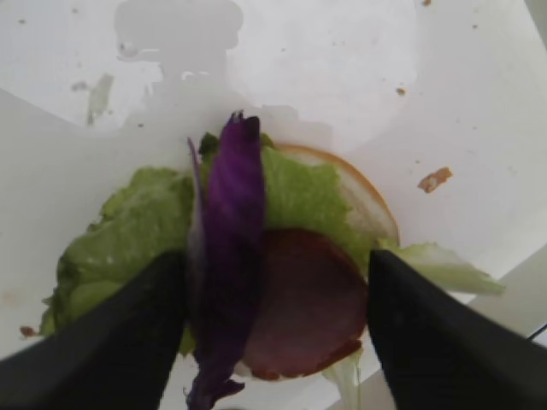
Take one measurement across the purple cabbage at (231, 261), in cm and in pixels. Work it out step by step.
Real span ≈ 1.6 cm
Endpoints: (205, 260), (260, 264)
Span in pixels = sqrt((260 - 205)^2 + (264 - 260)^2) = 55 px
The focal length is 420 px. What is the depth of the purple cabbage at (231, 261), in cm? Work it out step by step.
Distance from the camera = focal length * real span / span in pixels = 420 * 1.6 / 55 = 12.2 cm
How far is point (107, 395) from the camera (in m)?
0.069
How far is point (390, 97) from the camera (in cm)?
15.0
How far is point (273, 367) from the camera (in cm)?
15.1
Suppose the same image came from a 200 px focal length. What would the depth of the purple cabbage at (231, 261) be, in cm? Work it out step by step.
Distance from the camera = focal length * real span / span in pixels = 200 * 1.6 / 55 = 5.8 cm
